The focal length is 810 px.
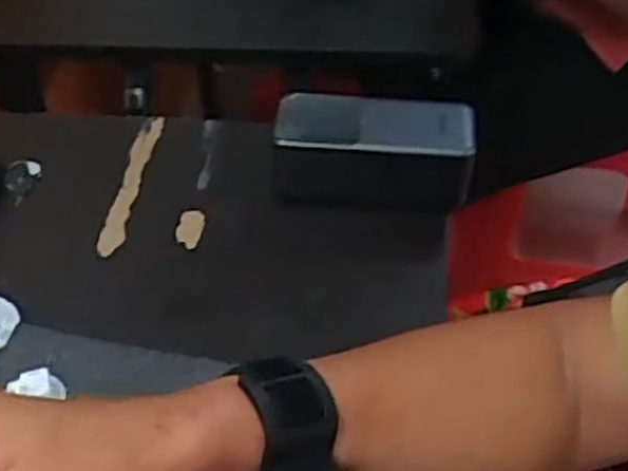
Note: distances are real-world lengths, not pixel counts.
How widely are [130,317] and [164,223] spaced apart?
8.3cm

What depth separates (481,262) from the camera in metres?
1.228

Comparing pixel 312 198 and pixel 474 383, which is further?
pixel 312 198

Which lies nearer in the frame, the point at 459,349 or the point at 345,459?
the point at 345,459

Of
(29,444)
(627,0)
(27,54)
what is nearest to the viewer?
(29,444)

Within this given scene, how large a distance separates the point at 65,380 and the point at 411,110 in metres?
0.277

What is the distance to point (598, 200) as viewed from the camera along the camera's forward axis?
1.612 m

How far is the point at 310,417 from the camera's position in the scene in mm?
330

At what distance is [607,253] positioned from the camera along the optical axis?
162.5cm

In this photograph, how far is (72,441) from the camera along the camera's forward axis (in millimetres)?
282

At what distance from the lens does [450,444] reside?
0.367 meters

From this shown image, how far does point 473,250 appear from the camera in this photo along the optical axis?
1.205 metres

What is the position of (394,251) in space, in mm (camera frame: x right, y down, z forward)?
(52, 11, 527)

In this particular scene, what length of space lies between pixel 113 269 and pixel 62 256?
39mm

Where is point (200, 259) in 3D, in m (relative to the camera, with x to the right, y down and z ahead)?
(-0.073, 0.015, 0.521)

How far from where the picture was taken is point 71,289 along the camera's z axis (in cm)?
49.8

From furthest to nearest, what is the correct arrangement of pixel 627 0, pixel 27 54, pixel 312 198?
pixel 627 0, pixel 27 54, pixel 312 198

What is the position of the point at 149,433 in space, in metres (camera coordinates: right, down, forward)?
(-0.060, 0.072, 0.294)

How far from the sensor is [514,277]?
126.2 centimetres

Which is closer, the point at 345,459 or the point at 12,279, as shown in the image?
the point at 345,459

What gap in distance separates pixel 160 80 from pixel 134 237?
31.9cm

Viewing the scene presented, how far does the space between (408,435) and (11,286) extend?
0.886 feet

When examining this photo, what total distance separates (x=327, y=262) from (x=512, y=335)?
14.7cm
